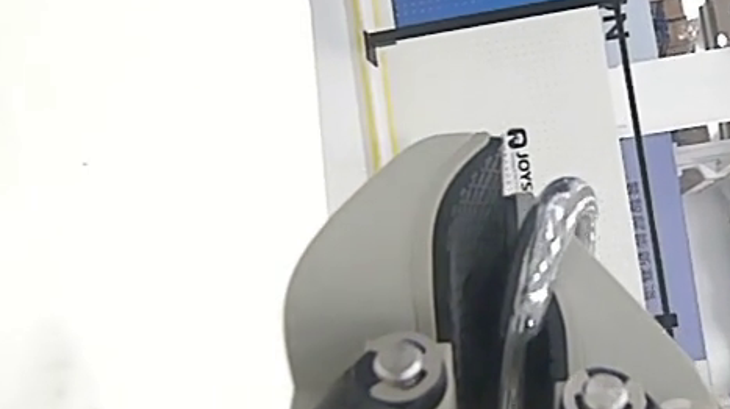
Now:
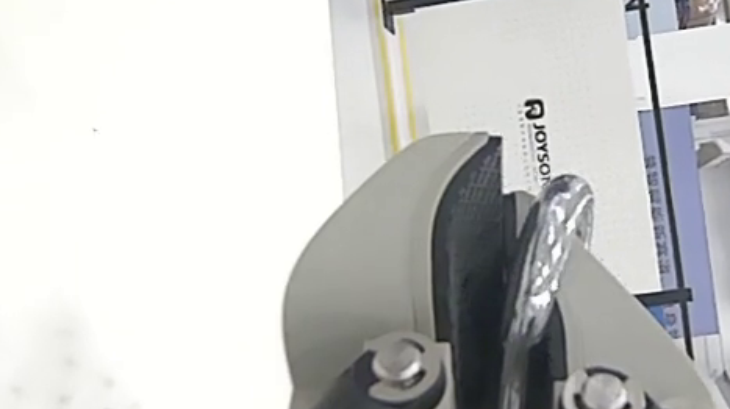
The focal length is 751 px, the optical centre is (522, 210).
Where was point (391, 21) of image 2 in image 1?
[373, 53]
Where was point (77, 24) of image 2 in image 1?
[69, 60]
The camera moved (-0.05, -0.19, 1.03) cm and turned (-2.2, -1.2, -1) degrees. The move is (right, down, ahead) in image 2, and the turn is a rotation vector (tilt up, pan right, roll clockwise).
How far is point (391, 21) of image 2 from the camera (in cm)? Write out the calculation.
Same point in image 1: (373, 53)
Lens distortion: small
Corrected for the turn = (373, 53) rotated by (2.2, 1.2, 1) degrees = (391, 21)
Parallax in x = 391 - 391 = 0 px, too small to triangulate
Depth ≈ 323.6 cm
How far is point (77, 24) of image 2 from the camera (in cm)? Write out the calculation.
Same point in image 1: (69, 60)
Lens distortion: too large to triangulate
Depth ≈ 37.0 cm
